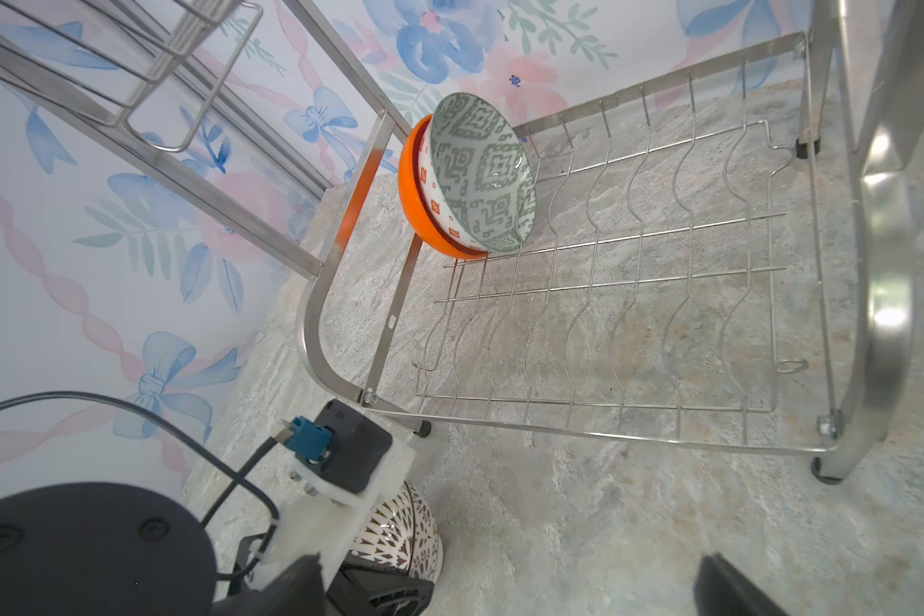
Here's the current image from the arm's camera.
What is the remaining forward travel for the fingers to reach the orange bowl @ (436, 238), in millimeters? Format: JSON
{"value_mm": 262}
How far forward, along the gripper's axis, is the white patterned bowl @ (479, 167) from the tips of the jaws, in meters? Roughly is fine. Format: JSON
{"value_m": 0.33}
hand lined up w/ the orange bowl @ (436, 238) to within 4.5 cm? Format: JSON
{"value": false}
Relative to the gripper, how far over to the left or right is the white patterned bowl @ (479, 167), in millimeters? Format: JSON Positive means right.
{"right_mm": -24}
